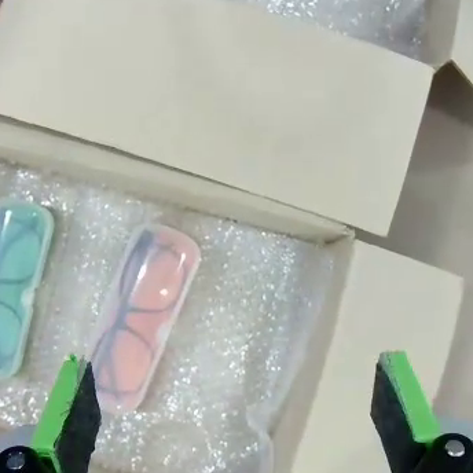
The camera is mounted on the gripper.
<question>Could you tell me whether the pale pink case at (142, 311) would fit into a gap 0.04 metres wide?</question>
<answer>No</answer>
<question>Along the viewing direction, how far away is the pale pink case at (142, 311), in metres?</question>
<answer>0.422 metres</answer>
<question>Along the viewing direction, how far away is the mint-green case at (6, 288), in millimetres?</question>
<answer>428 millimetres</answer>
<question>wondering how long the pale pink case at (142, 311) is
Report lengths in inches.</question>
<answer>6.5 inches</answer>
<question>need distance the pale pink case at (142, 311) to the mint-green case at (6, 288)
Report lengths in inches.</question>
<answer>5.1 inches</answer>
